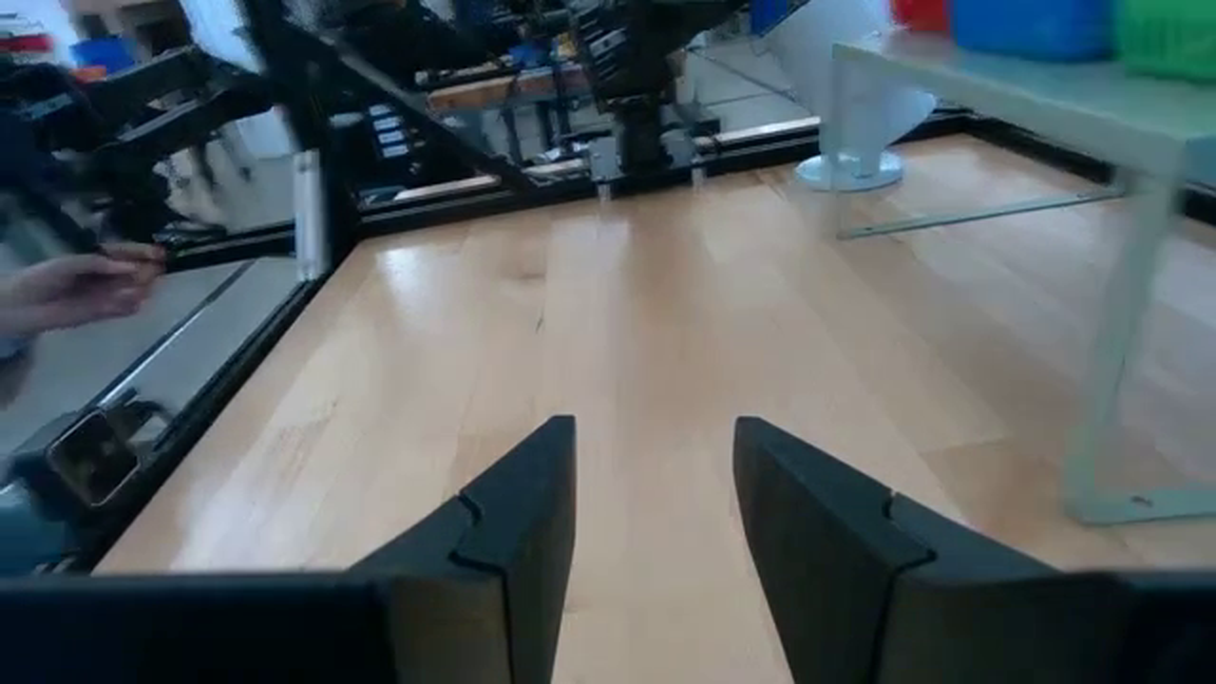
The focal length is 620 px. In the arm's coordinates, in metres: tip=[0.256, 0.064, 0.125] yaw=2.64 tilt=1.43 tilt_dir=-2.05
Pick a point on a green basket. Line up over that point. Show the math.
Green basket: pixel (1150, 31)
Spot straight below the gripper: below the image
Gap right in the image ≈ 0.192 m
Gap up in the image ≈ 0.160 m
Image right, in the arm's axes = (cos(yaw), sin(yaw)) = (cos(2.64), sin(2.64)) = (-0.877, 0.481)
Image up, in the arm's axes = (-sin(yaw), cos(yaw)) = (-0.481, -0.877)
Move = gap right × image right + gap up × image up = 0.192 × (-0.877, 0.481) + 0.160 × (-0.481, -0.877) = (-0.245, -0.048) m
New position = tip + move = (0.256, 0.064) + (-0.245, -0.048) = (0.011, 0.016) m
Length of the move = √((-0.245)² + (-0.048)²) = 0.250 m
Already lined up (within 0.02 m)? 0.250 ≥ 0.02, so no
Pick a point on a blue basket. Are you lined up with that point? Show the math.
Blue basket: pixel (1040, 31)
Spot straight below the gripper: below the image
Gap right in the image ≈ 0.190 m
Gap up in the image ≈ 0.219 m
Image right, in the arm's axes = (cos(yaw), sin(yaw)) = (cos(2.64), sin(2.64)) = (-0.877, 0.481)
Image up, in the arm's axes = (-sin(yaw), cos(yaw)) = (-0.481, -0.877)
Move = gap right × image right + gap up × image up = 0.190 × (-0.877, 0.481) + 0.219 × (-0.481, -0.877) = (-0.272, -0.101) m
New position = tip + move = (0.256, 0.064) + (-0.272, -0.101) = (-0.016, -0.037) m
Length of the move = √((-0.272)² + (-0.101)²) = 0.290 m
Lined up (within 0.02 m)? 0.290 ≥ 0.02, so no
